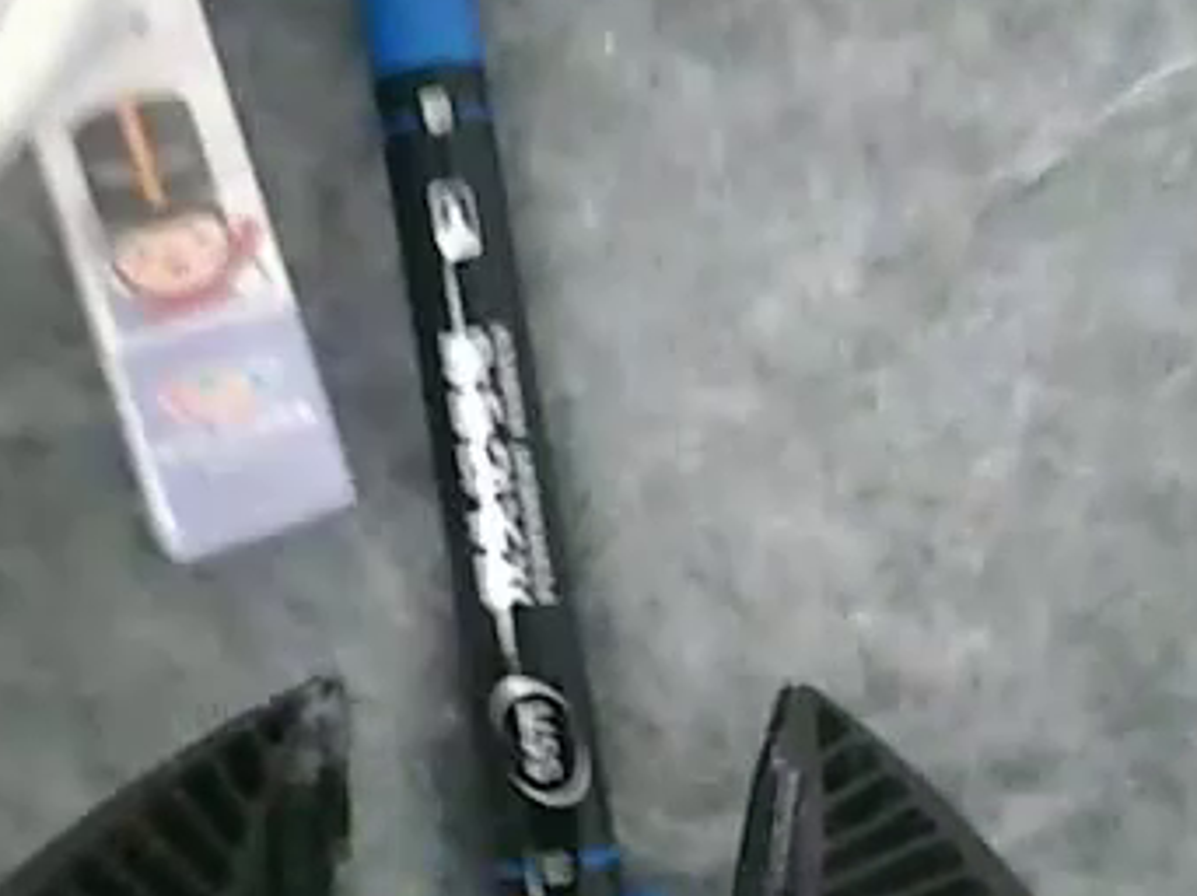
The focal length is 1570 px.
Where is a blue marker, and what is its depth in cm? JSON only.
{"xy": [488, 484], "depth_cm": 13.8}
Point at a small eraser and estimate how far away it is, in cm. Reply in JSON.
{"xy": [190, 323], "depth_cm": 13.2}
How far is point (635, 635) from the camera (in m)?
0.148
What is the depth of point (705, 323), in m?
0.150
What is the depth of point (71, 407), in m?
0.143
